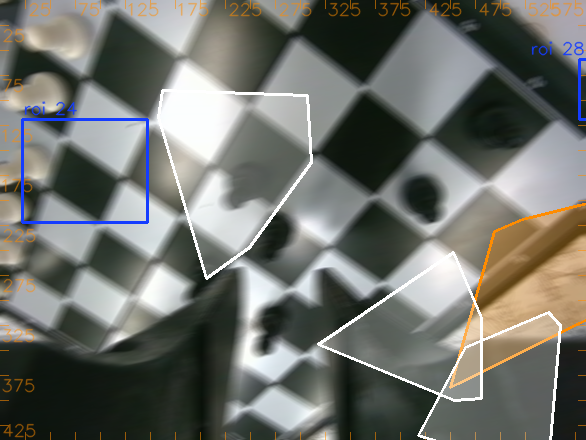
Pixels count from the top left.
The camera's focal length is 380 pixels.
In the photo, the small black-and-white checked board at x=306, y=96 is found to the right of the gripper.
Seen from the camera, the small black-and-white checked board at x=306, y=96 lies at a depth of 14.6 centimeters.
